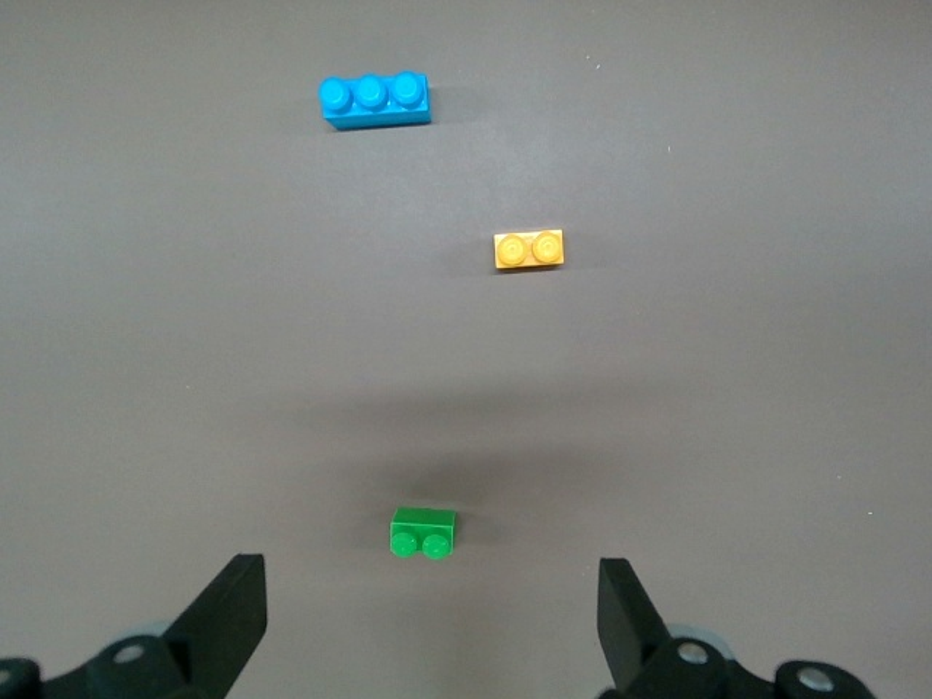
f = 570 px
Prompt: Vertically in the frame, which direction is the blue three-stud brick at pixel (376, 99) from the green two-stud brick at pixel (423, 532): down or up?
Response: up

Prompt: Is the green two-stud brick at pixel (423, 532) narrow enough to go between the gripper's fingers at their full opening of 0.8 inches?
Response: no

